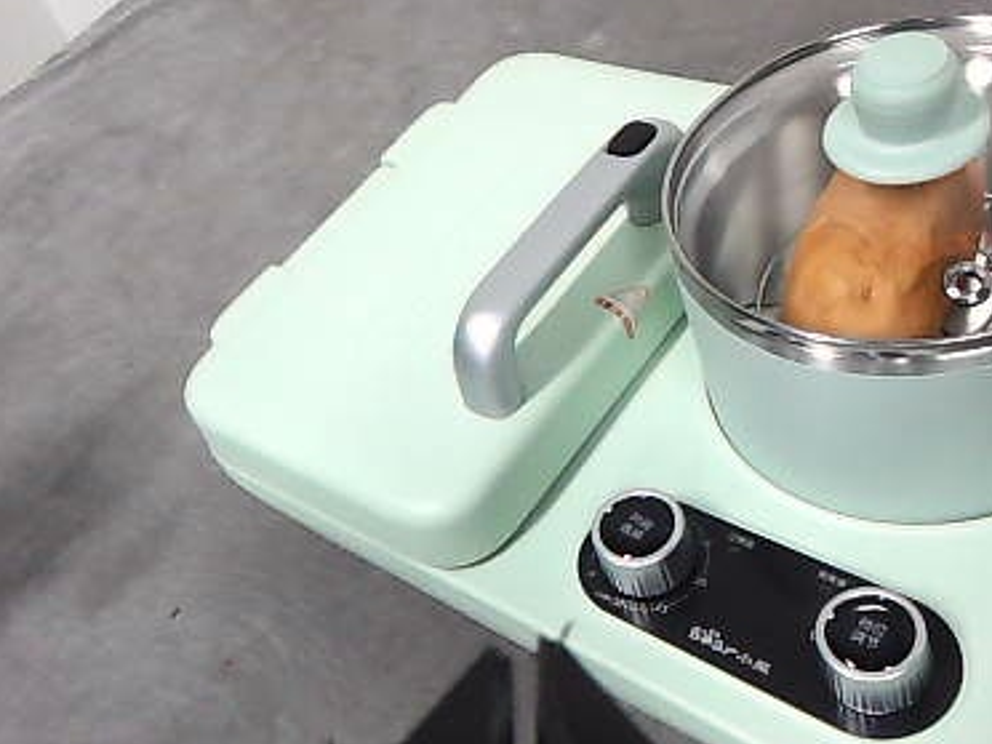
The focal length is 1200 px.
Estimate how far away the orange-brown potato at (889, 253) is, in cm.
37.1
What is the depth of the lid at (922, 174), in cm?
36.7
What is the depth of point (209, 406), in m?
0.490
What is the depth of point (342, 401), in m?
0.468
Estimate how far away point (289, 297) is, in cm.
51.8
